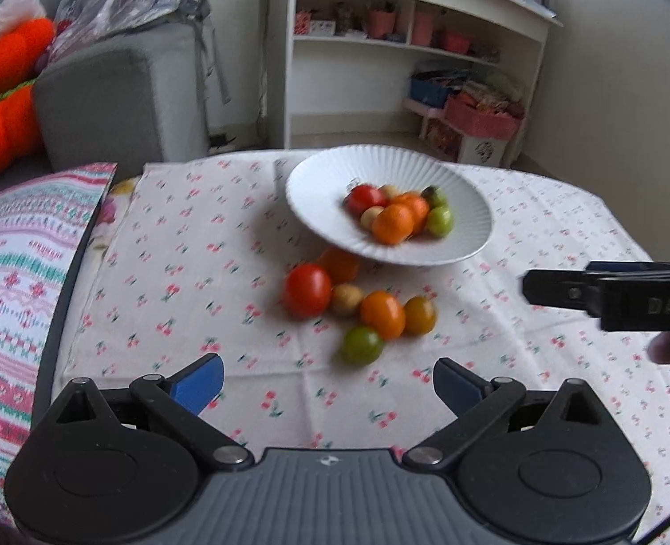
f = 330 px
the spot at pixel x=289, y=431 z distance from camera (metres): 0.195
the spot at pixel x=242, y=373 camera distance (metres): 0.221
the spot at pixel x=156, y=449 camera range (metres): 0.055
straight-line distance the spot at pixel x=199, y=351 to the spot at pixel x=457, y=157 (metres): 1.294
Euclidean the spot at pixel x=174, y=77–the spot at pixel x=564, y=201 (metres): 0.681
